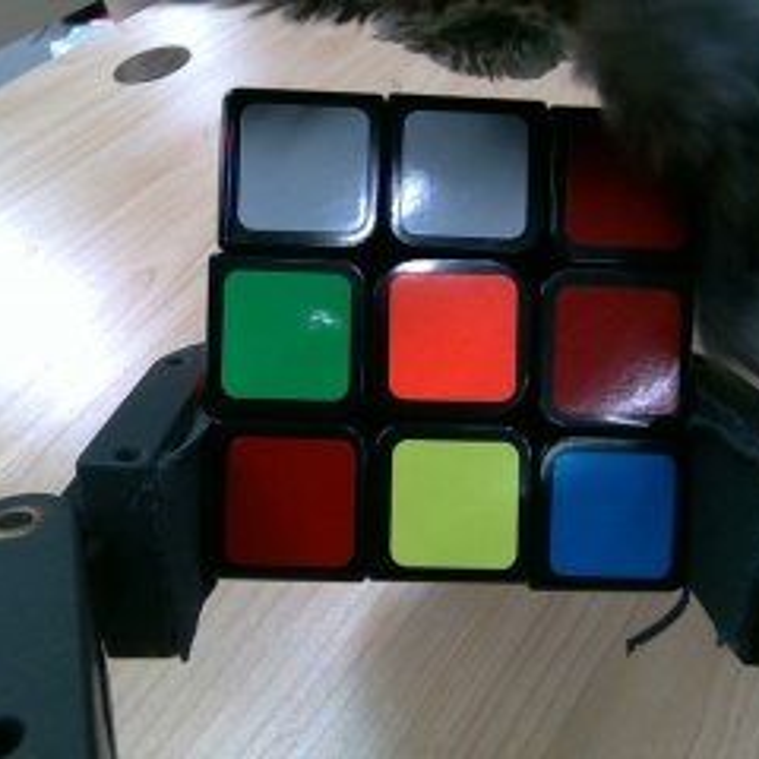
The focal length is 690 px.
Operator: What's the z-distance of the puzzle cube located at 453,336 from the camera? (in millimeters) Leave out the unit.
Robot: 83
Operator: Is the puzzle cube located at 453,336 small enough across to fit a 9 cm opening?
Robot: yes
